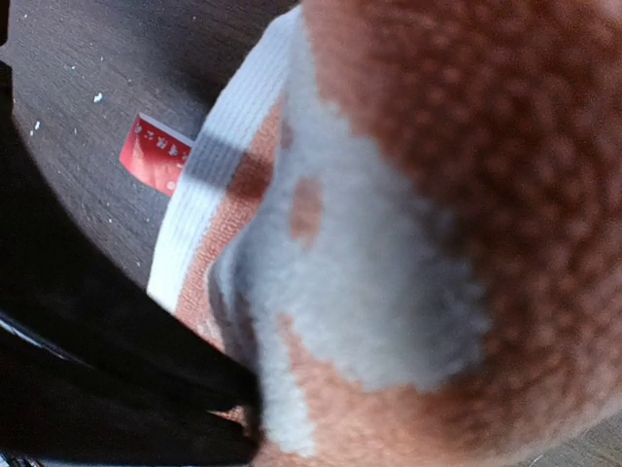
- Find the distance between the spot at pixel x=119, y=91 and the camera.
a: 6.1 cm
b: 9.8 cm
c: 2.3 cm
d: 3.8 cm
- b
- How far off is the spot at pixel x=235, y=47 from whoever took this picture?
a: 2.0 cm
b: 4.1 cm
c: 8.5 cm
- c
- How far is the spot at pixel x=97, y=438 located from the spot at pixel x=160, y=425?
- 0.8 cm.
- The spot at pixel x=160, y=425 and the spot at pixel x=93, y=105: how much farther off is the second one?
a: 7.4 cm
b: 3.7 cm
c: 15.1 cm
d: 1.8 cm
- a
- Distance to the spot at pixel x=101, y=132 exceeds distance to the spot at pixel x=97, y=438 by how much?
a: 14.7 cm
b: 45.6 cm
c: 8.3 cm
d: 25.8 cm
- c
- Range to the spot at pixel x=224, y=84?
a: 32.1 cm
b: 20.9 cm
c: 8.9 cm
d: 13.6 cm
- c
